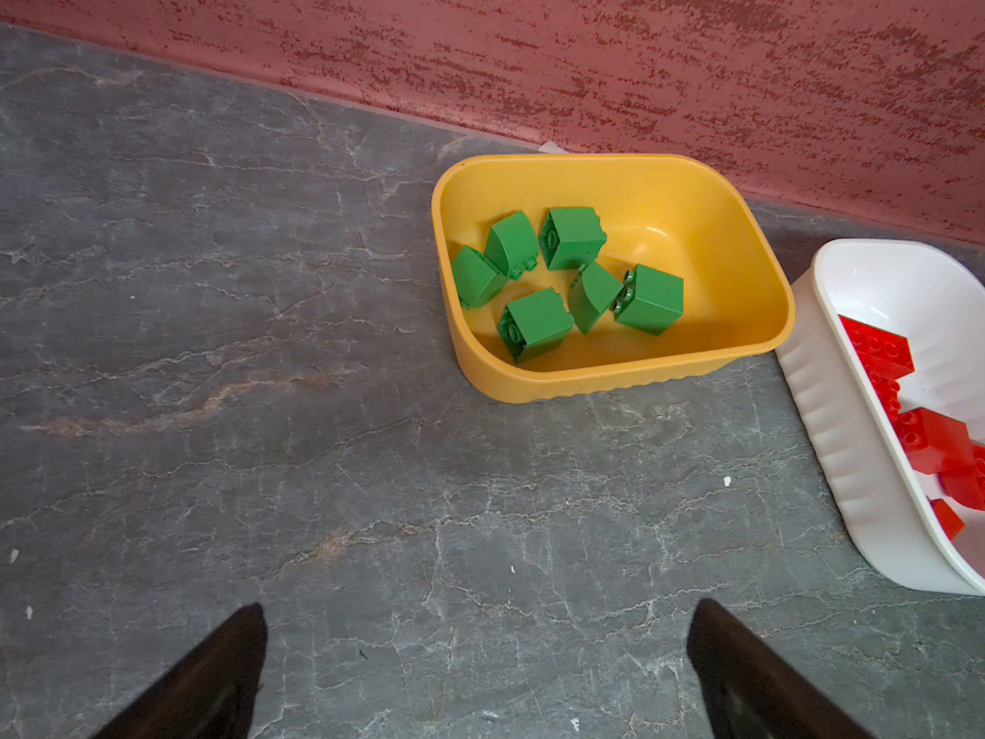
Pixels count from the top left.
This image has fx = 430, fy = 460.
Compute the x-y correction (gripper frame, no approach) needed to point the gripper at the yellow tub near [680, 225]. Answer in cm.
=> right: 18 cm; up: 3 cm
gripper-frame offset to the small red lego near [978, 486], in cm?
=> right: 37 cm; down: 12 cm; forward: 18 cm
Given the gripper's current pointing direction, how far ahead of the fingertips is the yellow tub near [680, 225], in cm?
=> approximately 33 cm
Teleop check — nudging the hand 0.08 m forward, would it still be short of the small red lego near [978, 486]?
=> yep
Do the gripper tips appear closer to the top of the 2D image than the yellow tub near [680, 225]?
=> nope
